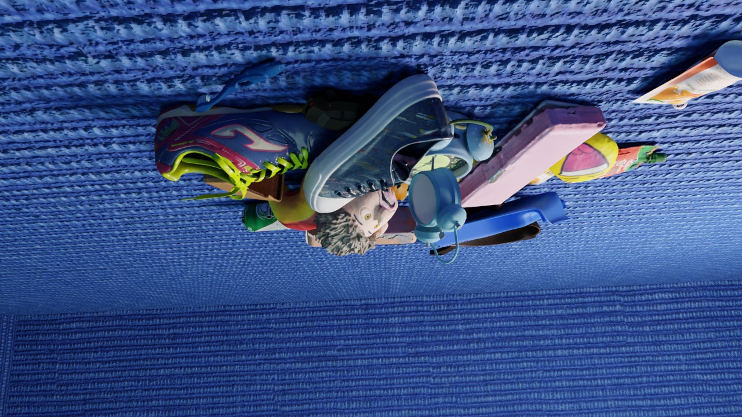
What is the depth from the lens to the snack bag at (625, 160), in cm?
81.0
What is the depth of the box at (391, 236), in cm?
104.9
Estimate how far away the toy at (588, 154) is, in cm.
74.1
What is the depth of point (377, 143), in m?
0.572
